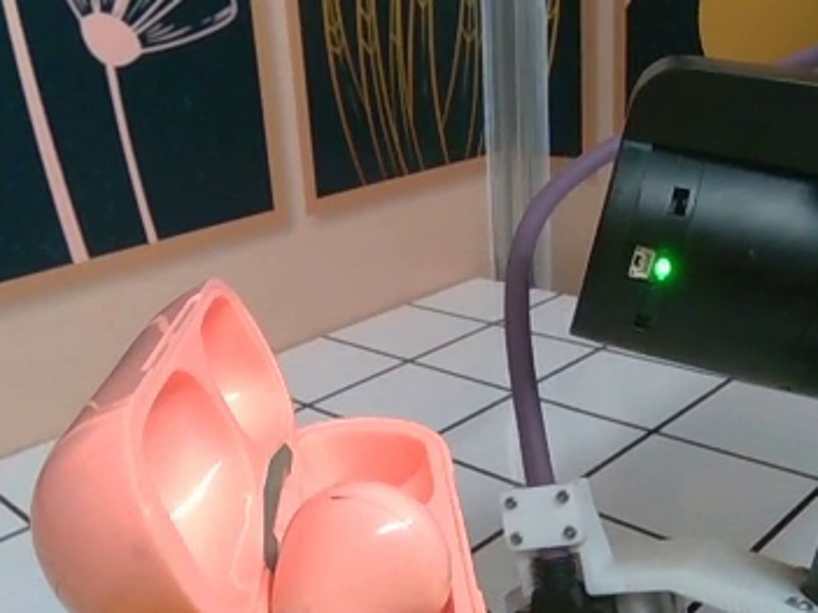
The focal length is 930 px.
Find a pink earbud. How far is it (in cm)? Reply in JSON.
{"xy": [360, 588], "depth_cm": 7.4}
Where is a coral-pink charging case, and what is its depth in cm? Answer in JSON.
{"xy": [147, 506], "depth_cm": 6.6}
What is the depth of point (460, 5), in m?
0.80
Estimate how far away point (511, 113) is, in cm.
84.1
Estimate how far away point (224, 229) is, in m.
0.68
